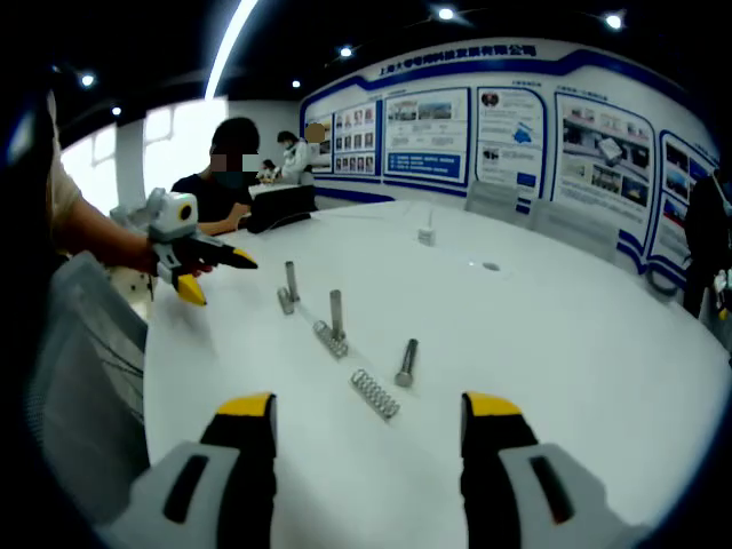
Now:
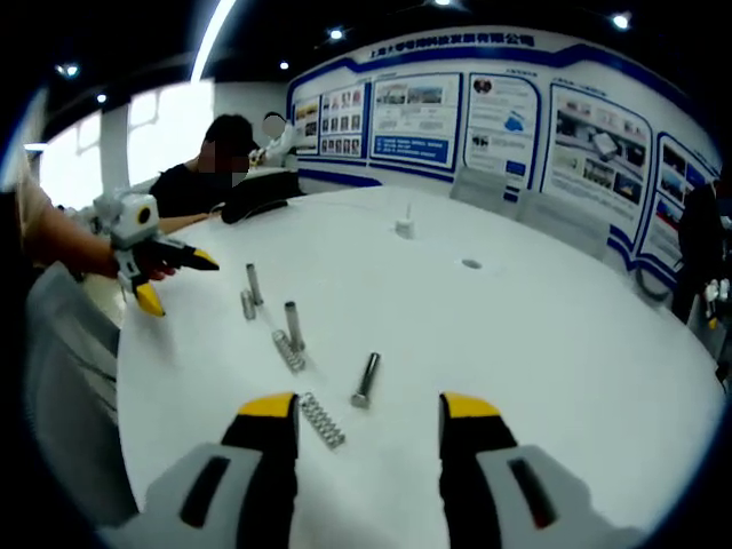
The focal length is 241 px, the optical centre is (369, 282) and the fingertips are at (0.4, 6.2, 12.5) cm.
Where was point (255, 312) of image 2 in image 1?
[293, 308]
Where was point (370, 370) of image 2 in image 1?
[410, 352]
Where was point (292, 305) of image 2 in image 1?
[336, 295]
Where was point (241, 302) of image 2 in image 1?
[279, 299]
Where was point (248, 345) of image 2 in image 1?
[288, 337]
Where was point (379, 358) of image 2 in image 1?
[417, 344]
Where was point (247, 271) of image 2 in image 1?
[286, 269]
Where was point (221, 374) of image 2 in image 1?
[262, 361]
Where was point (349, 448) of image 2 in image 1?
[399, 422]
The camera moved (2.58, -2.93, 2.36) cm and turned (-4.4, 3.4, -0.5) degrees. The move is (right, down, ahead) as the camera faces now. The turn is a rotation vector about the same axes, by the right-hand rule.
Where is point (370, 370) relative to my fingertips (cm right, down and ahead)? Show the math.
Same point in image 1: (410, 352)
Lens distortion: small
Corrected for the turn = (410, 352) rotated by (4.4, -3.4, 0.5) degrees = (394, 332)
Shift in y = 332 − 370 = -38 px
Pixels from centre = 332 − 282 = 50 px
Depth = (focal length × move down − pixels from centre × move ahead) ÷ shift = (241 × (-2.93) − 50 × 2.36) ÷ (-38) = (-706.13 − 118) ÷ (-38) = -824.13 ÷ (-38) = 21.7 cm
Right of the camera ≈ 0.0 cm
Down from the camera ≈ 8.2 cm
Offset = (right, down, depth) − fingertips = (0.0, 8.2, 21.7) − (0.4, 6.2, 12.5) = (-0.4, 2.0, 9.2) cm
Between the fingers? no
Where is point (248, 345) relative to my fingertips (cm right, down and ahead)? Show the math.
Same point in image 1: (288, 337)
Lens distortion: too large to triangulate
Estimated depth ≈ 23.7 cm
Right of the camera ≈ -13.4 cm
Down from the camera ≈ 7.0 cm
Offset = (right, down, depth) − fingertips = (-13.4, 7.0, 23.7) − (0.4, 6.2, 12.5) = (-13.8, 0.8, 11.2) cm
Between the fingers? no
